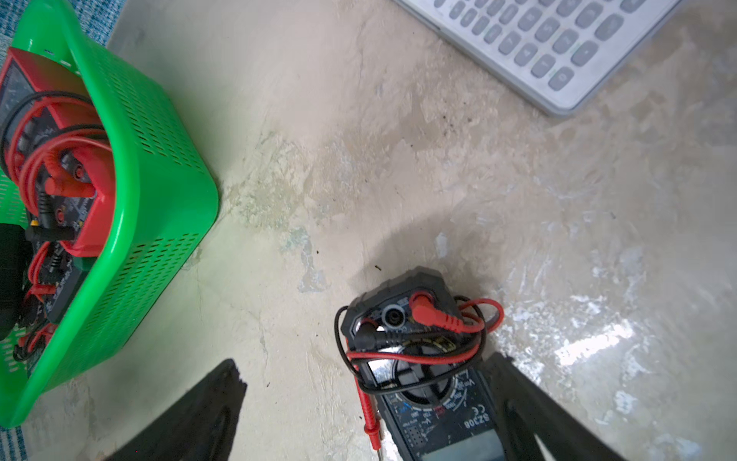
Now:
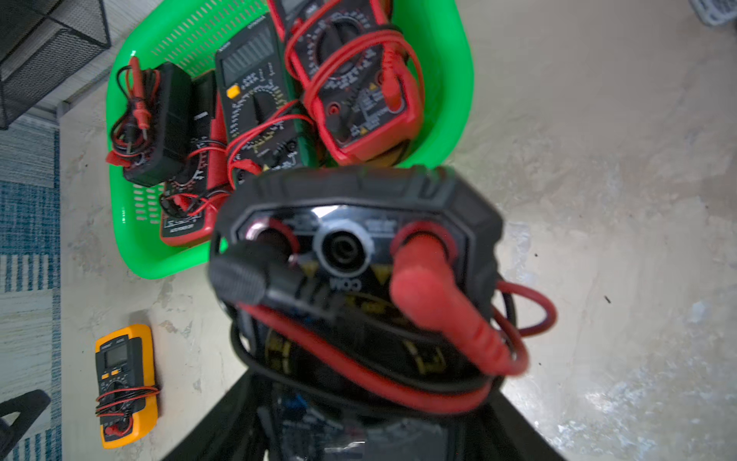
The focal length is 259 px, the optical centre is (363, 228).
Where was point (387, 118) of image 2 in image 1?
[90, 205]
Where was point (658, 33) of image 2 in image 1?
[328, 19]
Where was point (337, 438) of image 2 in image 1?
moved
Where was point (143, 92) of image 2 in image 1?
out of view
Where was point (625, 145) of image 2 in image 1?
[341, 121]
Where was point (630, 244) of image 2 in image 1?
[375, 207]
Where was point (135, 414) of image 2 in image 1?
out of view
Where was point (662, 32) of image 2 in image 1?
[330, 17]
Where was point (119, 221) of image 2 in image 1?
out of view
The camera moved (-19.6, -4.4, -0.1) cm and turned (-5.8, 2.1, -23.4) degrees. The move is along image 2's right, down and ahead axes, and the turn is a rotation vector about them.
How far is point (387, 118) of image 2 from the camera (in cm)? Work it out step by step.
Same point in image 1: (90, 205)
Lens distortion: small, but non-square pixels can throw off triangulation
Depth ~ 17.6 cm
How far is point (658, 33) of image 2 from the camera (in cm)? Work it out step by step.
Same point in image 1: (328, 19)
Lens distortion: small, but non-square pixels can throw off triangulation
Depth ~ 20.3 cm
